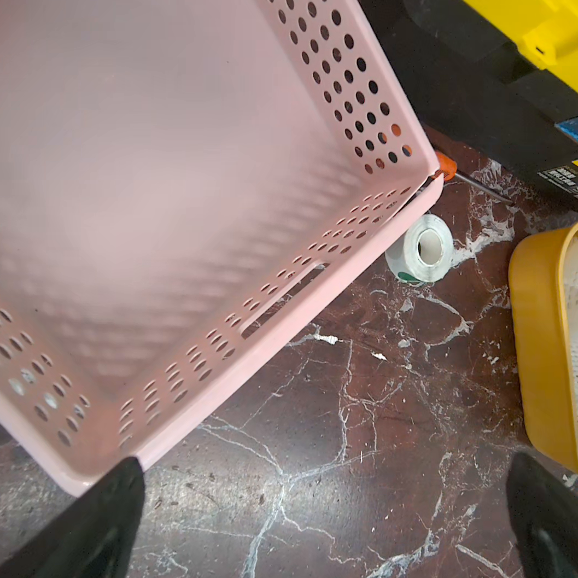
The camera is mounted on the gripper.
Dragging the short white tape roll to the left in the image: away from the centre or toward the centre? -> toward the centre
From the camera's perspective, if the gripper moves sideways to knock the short white tape roll aside, is the gripper side farthest from the short white tape roll its right or left? -> left
Suppose you stand behind the camera facing the same way. Which shoulder, right or left, is the pink basket at (83,184) farther from? -> right
Is the yellow tray at (535,268) neither right of the centre nor in the exact middle of the photo? -> no
